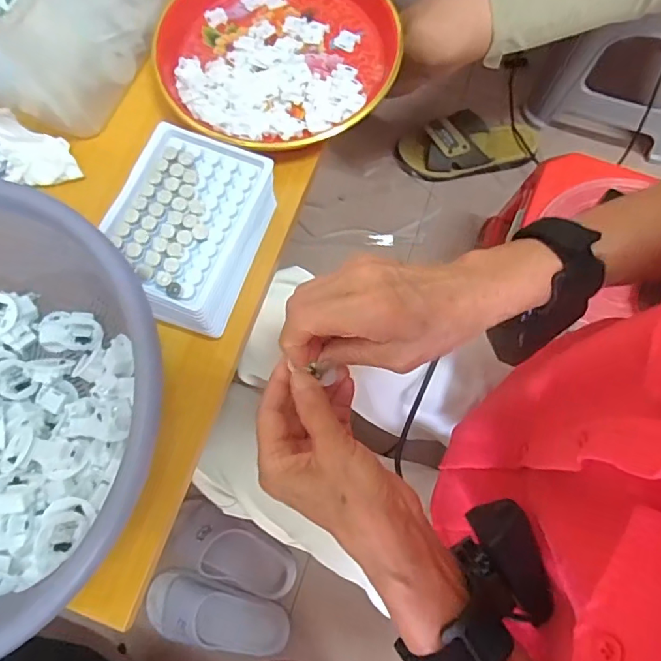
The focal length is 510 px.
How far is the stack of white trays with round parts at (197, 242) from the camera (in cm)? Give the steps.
Edge pixels: (230, 146), (156, 319)
Real size ≈ 14.8 cm
Apparent size = √((230 − 156)² + (319 − 146)²) = 188 px
Distance = focal length × real size / apparent size = 510 × 14.8 / 188 = 40.1 cm
